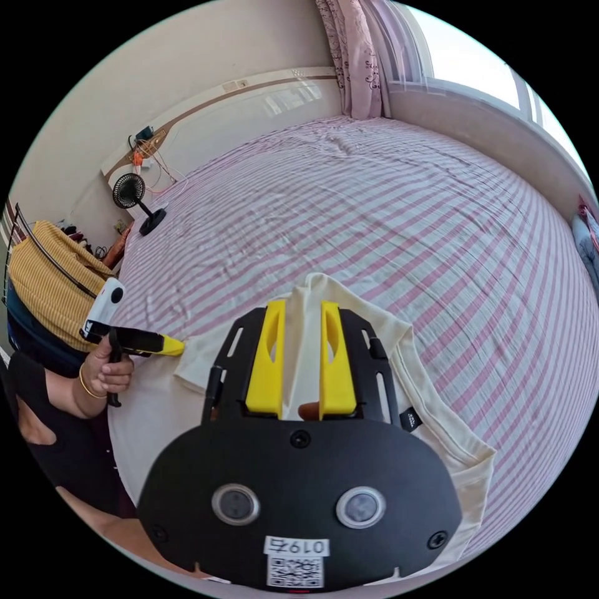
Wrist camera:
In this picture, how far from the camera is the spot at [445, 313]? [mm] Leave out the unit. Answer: 217
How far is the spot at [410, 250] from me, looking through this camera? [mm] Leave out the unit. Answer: 290
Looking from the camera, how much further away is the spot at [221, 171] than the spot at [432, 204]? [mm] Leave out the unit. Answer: 513
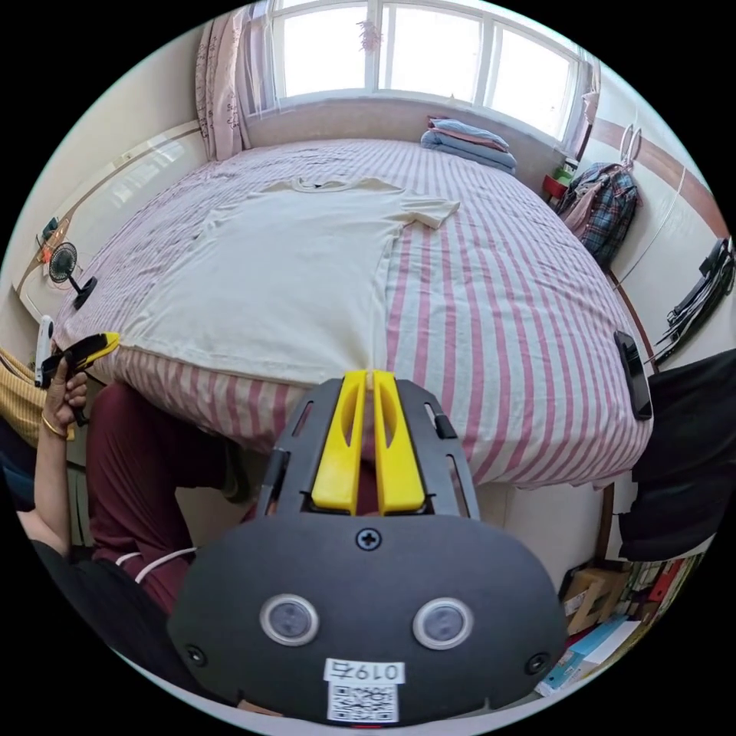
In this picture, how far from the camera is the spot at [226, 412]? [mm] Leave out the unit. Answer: 294
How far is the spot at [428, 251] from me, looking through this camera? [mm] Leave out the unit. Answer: 415
